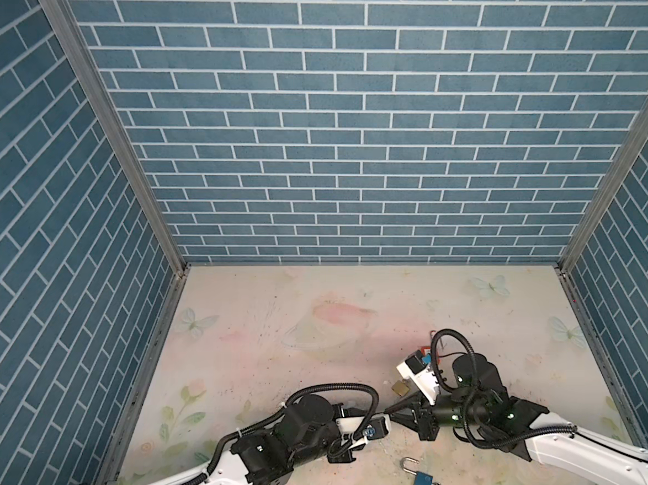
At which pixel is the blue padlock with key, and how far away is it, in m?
(424, 483), 0.829 m
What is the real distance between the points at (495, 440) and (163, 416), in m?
0.728
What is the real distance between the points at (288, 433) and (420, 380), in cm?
24.9
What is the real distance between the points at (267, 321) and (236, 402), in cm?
24.3
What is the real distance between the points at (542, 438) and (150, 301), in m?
1.012
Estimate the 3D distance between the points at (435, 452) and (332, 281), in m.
0.554
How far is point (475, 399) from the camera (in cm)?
65.0
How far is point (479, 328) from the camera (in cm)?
109.8
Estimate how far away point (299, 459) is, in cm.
63.8
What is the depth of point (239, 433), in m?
0.633
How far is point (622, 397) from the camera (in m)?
1.017
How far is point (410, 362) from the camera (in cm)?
71.5
